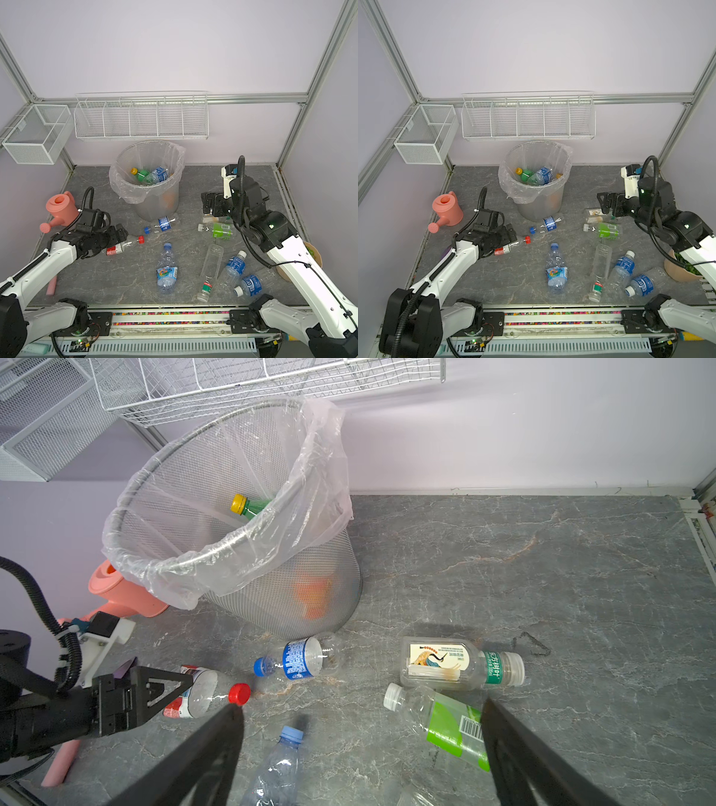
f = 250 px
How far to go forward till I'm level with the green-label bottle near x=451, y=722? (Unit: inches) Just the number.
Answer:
5
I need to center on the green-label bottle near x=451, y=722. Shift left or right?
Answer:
right
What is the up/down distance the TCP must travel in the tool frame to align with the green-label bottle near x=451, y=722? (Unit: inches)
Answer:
down 8
